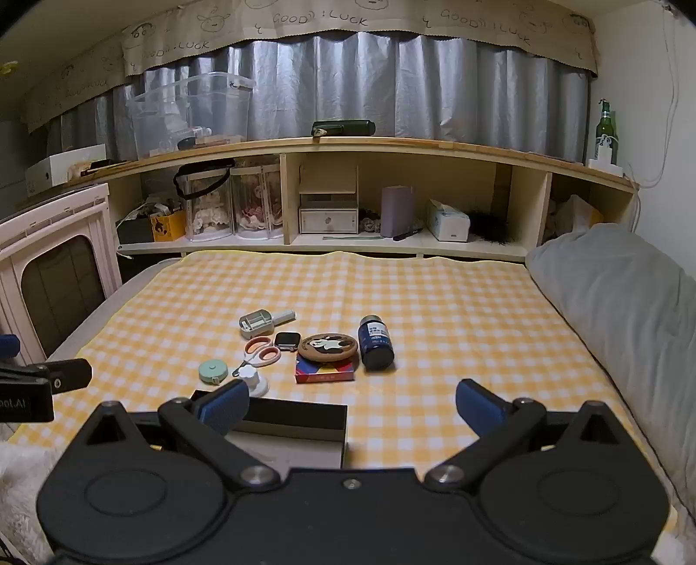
Q: What's the distance from my viewpoint to the point at (375, 367) (cm)? Digits only.
A: 50
Q: ok so the point at (386, 83) and the point at (154, 133), which one is further away from the camera in this shot
A: point at (386, 83)
Q: Looking at this photo, what's the depth of the point at (424, 325) (cm)? Digits only.
A: 60
